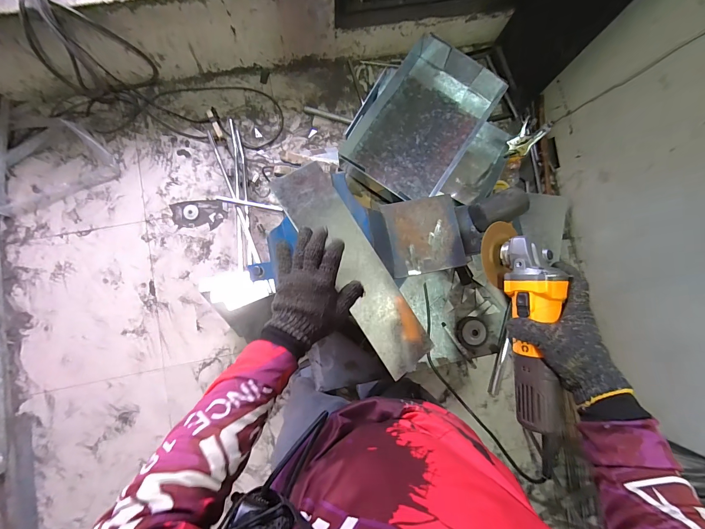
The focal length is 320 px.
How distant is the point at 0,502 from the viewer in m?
1.152

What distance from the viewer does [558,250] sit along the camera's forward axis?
4.479ft

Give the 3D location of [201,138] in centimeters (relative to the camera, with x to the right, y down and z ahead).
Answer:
(-63.9, -53.3, 133.7)

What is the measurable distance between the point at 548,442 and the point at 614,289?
1.217 m

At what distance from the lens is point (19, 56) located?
1.069 m

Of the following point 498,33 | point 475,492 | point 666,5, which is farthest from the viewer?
point 498,33

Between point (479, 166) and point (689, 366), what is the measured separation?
0.993 m

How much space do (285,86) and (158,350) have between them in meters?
1.228

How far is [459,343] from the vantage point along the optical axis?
791 mm

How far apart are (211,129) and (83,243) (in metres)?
0.684

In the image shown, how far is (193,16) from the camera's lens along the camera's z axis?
1081mm

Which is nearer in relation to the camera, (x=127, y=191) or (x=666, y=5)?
(x=666, y=5)

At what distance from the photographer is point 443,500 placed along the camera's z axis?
10.42 inches

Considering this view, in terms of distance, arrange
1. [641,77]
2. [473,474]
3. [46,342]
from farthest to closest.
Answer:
1. [46,342]
2. [641,77]
3. [473,474]

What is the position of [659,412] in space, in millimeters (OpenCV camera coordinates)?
(1109, 534, 1143)

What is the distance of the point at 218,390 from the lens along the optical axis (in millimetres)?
358

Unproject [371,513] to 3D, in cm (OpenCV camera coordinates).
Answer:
(1.5, 20.2, 25.7)

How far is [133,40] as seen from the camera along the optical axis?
110.9 centimetres

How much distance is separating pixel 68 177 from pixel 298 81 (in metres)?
1.025

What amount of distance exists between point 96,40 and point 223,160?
0.531 metres

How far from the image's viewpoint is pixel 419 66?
80.2 centimetres
